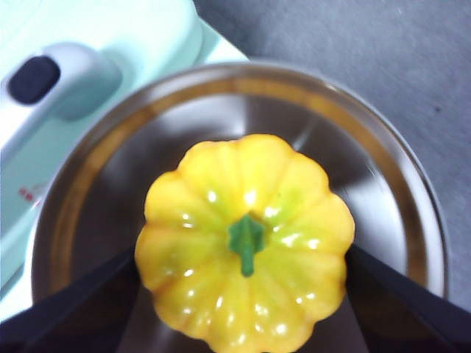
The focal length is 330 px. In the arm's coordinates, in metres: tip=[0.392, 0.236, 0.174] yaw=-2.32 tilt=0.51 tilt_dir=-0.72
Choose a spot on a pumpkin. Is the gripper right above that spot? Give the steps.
Pumpkin: at (243, 242)
Where the gripper would land: (244, 255)
Gap right in the picture: about 0.000 m
Gap up in the picture: about 0.006 m
Picture right, in the arm's axes = (cos(yaw), sin(yaw)) = (cos(-2.32), sin(-2.32)) = (-0.681, -0.732)
Picture up, in the arm's axes = (-sin(yaw), cos(yaw)) = (0.732, -0.681)
Move = gap right * picture right + gap up * picture up = 0.000 * (-0.681, -0.732) + 0.006 * (0.732, -0.681) = (0.004, -0.004) m
Target = tip + move = (0.392, 0.236) + (0.004, -0.004) = (0.396, 0.232) m
Distance to move = sqrt(0.004^2 + (-0.004)^2) = 0.006 m
Lined up (within 0.02 m)? 0.006 < 0.02, so yes
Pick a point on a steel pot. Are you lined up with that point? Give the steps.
Steel pot: at (412, 192)
Where the gripper would land: (244, 255)
Gap right in the picture: about 0.060 m
Gap up in the picture: about 0.024 m
Picture right, in the arm's axes = (cos(yaw), sin(yaw)) = (cos(-2.32), sin(-2.32)) = (-0.681, -0.732)
Picture up, in the arm's axes = (-sin(yaw), cos(yaw)) = (0.732, -0.681)
Move = gap right * picture right + gap up * picture up = 0.060 * (-0.681, -0.732) + 0.024 * (0.732, -0.681) = (-0.023, -0.060) m
Target = tip + move = (0.392, 0.236) + (-0.023, -0.060) = (0.369, 0.176) m
Distance to move = sqrt((-0.023)^2 + (-0.060)^2) = 0.064 m
Lined up (within 0.02 m)? 0.064 >= 0.02, so no
